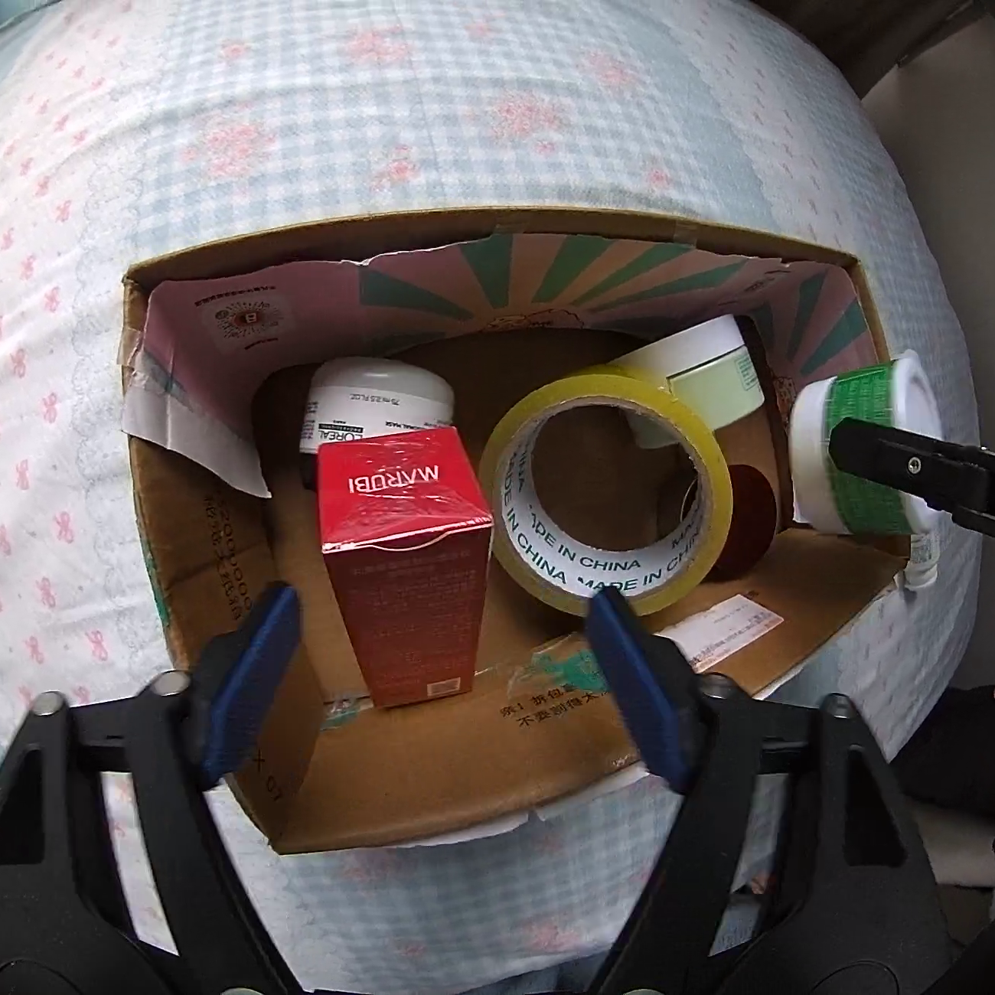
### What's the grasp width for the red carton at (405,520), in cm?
About 3.9 centimetres, judging by the image.

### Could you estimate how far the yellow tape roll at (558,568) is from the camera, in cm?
Maybe 18.7 centimetres.

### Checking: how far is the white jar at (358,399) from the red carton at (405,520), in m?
Around 0.057 metres.

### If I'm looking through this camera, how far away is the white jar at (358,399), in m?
Depth: 0.152 metres.

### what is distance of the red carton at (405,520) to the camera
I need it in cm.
The camera is 11.1 centimetres from the red carton at (405,520).

